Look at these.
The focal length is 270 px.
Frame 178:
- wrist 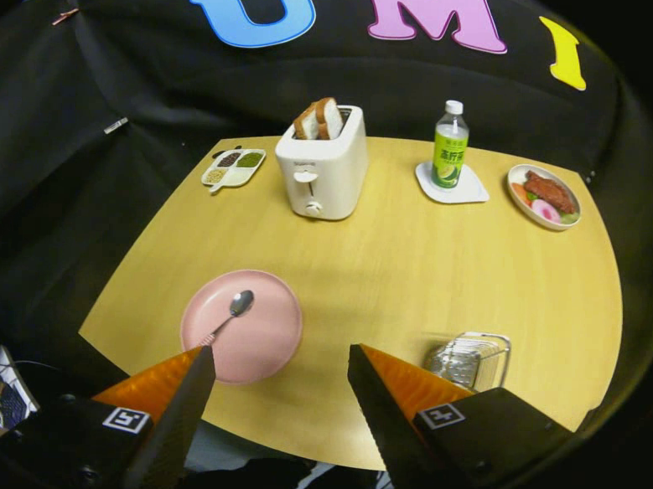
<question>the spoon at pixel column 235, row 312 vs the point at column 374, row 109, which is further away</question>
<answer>Probably the point at column 374, row 109.</answer>
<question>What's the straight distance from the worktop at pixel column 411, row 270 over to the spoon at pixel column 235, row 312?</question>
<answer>Just about 28.8 cm.</answer>
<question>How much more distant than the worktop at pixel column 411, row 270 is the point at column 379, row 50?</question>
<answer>About 6.8 cm further away.</answer>
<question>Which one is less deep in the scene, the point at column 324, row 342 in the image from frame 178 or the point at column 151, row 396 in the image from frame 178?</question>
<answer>The point at column 151, row 396 in the image from frame 178 is closest.</answer>
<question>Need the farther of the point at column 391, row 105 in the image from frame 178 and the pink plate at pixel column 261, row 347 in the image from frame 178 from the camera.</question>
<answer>The point at column 391, row 105 in the image from frame 178, I'd say.</answer>
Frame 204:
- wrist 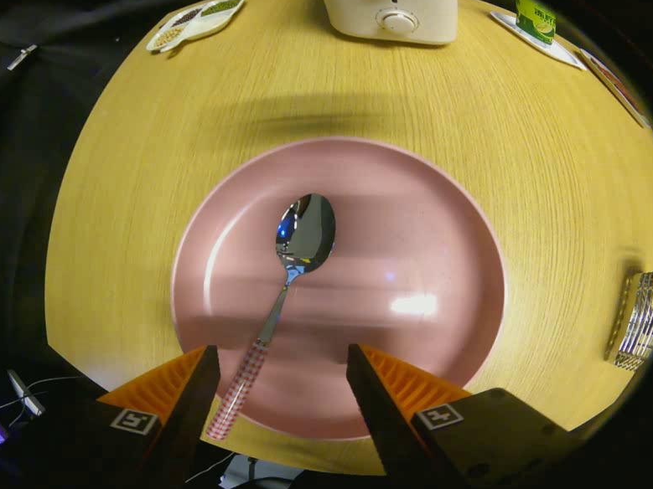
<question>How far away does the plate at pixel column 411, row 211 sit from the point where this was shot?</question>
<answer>16.4 cm or so.</answer>
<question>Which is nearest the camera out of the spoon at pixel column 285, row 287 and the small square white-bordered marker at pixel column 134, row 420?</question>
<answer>Should be the small square white-bordered marker.</answer>
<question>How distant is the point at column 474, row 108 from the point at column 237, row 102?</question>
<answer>Estimated: 20.6 cm.</answer>
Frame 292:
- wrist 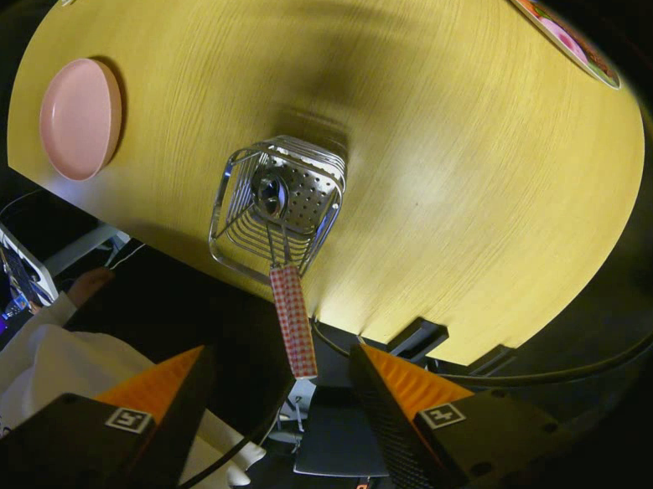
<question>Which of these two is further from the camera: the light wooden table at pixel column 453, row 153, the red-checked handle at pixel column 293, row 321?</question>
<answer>The light wooden table, it's more distant.</answer>
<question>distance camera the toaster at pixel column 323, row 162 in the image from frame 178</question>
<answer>About 40.2 cm from the camera.</answer>
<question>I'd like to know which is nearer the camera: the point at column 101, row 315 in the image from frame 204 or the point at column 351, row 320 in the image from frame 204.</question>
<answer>The point at column 351, row 320 in the image from frame 204.</answer>
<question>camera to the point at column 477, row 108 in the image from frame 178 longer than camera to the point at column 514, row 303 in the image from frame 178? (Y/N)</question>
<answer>Y</answer>
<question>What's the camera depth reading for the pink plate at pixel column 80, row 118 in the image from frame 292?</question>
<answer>It's 22.2 cm away.</answer>
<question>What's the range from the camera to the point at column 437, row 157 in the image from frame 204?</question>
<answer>Roughly 17.4 cm.</answer>
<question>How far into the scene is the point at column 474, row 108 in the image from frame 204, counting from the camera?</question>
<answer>About 17.4 cm from the camera.</answer>
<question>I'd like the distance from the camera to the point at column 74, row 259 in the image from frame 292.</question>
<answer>I'd say 84.1 cm.</answer>
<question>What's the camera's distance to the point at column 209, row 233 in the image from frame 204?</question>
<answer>The depth is 17.0 cm.</answer>
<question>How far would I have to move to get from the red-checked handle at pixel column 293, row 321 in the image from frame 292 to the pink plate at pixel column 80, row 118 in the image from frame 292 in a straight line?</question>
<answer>approx 41.2 cm</answer>
